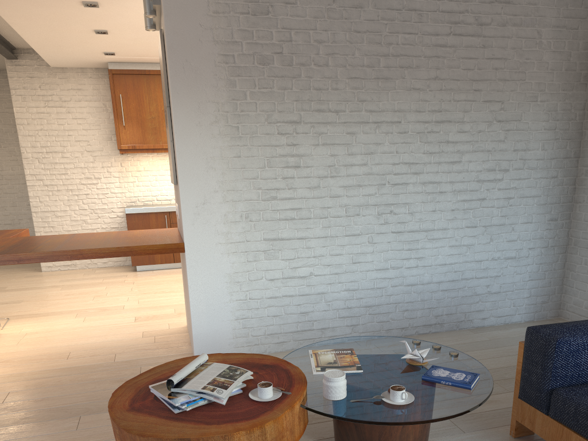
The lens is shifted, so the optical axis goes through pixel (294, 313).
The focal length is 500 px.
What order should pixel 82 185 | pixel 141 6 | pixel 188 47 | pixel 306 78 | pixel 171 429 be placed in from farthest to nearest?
1. pixel 82 185
2. pixel 141 6
3. pixel 306 78
4. pixel 188 47
5. pixel 171 429

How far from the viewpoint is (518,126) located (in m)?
4.00

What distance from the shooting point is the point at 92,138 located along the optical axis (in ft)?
23.7

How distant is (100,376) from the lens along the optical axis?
3620 mm

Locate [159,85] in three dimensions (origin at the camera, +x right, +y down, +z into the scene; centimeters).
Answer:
(-185, -314, 687)

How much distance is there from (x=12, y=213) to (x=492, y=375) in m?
8.32

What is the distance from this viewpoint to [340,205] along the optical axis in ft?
12.4

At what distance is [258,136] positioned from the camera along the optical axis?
3.50m

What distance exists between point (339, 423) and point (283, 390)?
1.44ft

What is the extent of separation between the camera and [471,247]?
4.19m

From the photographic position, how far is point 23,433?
2.85 meters

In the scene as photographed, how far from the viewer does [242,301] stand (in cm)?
379

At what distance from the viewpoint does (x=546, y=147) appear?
162 inches

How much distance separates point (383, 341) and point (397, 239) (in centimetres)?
132

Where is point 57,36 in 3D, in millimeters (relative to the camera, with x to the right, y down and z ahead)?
(-2512, -2948, 5322)

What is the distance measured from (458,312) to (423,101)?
1.73m

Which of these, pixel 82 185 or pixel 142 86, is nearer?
pixel 142 86

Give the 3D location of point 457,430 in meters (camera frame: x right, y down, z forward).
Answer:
(0.90, 0.64, 2.75)

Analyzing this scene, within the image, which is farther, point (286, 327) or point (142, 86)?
point (142, 86)

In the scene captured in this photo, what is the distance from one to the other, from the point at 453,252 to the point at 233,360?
2.37 m

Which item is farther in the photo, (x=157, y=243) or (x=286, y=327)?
(x=286, y=327)

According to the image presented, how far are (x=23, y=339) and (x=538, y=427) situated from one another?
13.6 feet

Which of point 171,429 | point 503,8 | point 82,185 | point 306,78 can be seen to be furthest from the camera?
point 82,185
